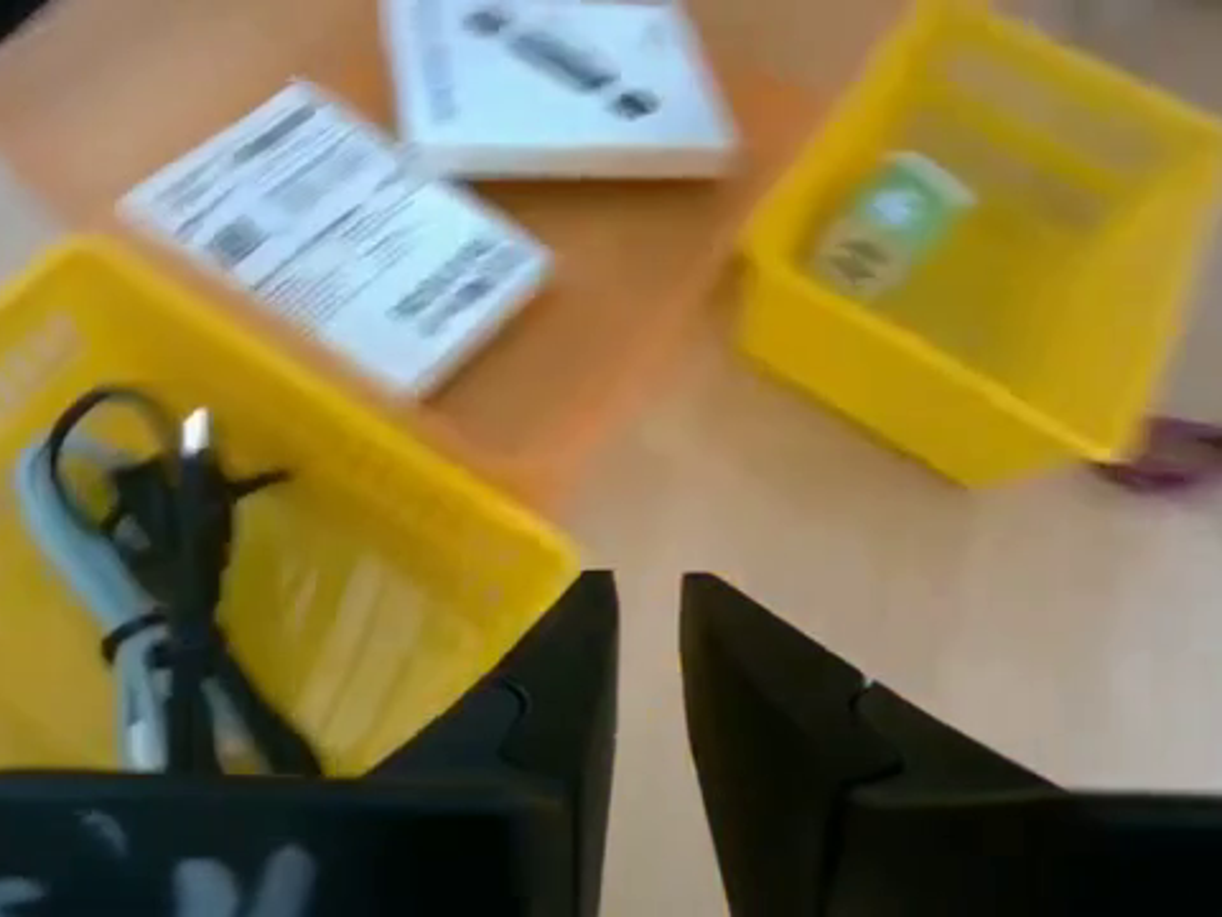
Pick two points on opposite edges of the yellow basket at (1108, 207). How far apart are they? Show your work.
True size ≈ 11.5 cm
Opposite edges: (800, 161), (1174, 341)
Size in the image = √((1174 - 800)² + (341 - 161)²) = 415 px
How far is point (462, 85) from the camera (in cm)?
26.8
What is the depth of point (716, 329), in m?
0.271
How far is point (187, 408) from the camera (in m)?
0.220
